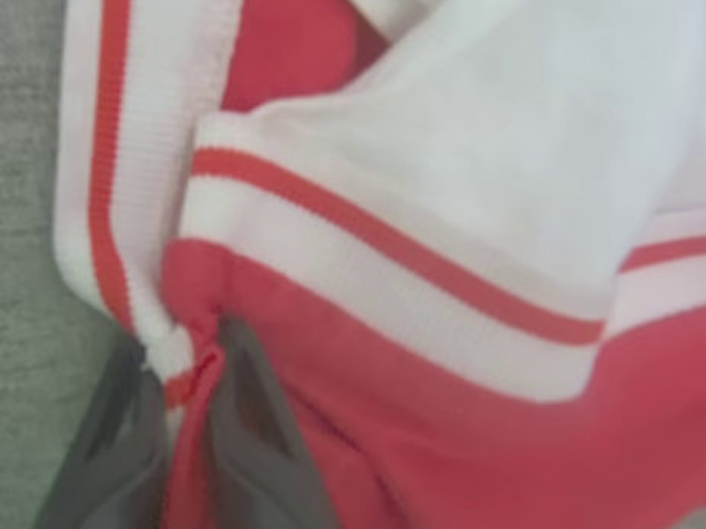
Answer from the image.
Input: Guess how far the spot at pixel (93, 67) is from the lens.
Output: 3.7 in
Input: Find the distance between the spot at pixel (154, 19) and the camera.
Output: 3.8 in
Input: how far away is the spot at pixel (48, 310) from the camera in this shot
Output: 3.7 in
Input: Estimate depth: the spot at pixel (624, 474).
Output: 5.0 in
